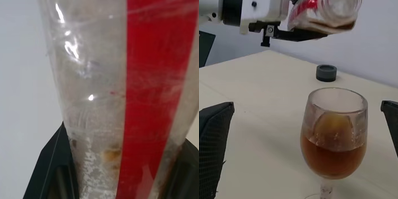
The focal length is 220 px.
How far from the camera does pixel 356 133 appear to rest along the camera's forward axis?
21.0 cm

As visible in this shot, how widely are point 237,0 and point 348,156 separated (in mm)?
202

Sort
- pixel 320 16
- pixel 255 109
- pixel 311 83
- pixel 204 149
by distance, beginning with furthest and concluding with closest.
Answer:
pixel 311 83 > pixel 255 109 > pixel 320 16 > pixel 204 149

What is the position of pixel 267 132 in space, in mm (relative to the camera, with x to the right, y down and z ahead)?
(-59, 62, 418)

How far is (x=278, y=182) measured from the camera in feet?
1.041

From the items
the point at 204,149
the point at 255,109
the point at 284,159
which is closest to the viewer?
the point at 204,149

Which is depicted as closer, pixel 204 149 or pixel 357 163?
pixel 204 149

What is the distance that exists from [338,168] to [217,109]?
0.528 feet

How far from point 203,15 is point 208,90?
0.361 m

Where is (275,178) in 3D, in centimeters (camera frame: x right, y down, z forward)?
(-3.4, 11.4, 32.3)

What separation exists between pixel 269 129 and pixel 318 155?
0.226 metres

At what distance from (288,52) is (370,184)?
0.638 m

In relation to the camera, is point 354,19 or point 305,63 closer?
point 354,19

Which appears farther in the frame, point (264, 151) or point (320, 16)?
point (264, 151)

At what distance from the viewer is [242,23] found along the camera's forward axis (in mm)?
224

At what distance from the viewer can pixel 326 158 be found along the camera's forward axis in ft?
0.697

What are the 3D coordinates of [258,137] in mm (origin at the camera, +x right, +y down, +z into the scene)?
(-74, 69, 403)

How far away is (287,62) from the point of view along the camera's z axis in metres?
0.804

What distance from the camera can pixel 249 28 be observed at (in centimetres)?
24.8

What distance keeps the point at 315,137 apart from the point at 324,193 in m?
0.096

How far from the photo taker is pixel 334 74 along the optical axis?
0.674m

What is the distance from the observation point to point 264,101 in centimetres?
53.0

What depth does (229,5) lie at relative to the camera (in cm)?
23.9
